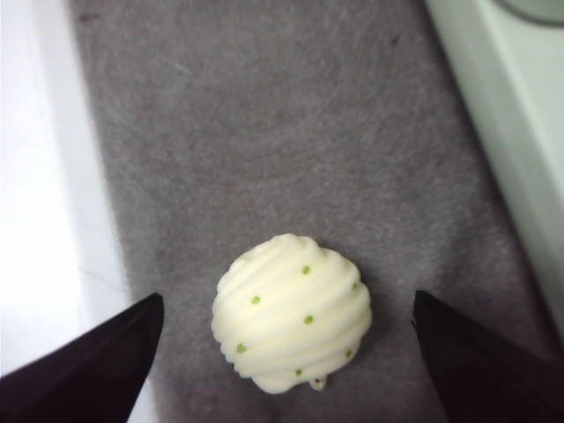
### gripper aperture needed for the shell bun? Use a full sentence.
The shell bun is roughly 0.05 metres across.

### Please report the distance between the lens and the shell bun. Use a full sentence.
From the viewpoint of this photo, the shell bun is 0.13 metres away.

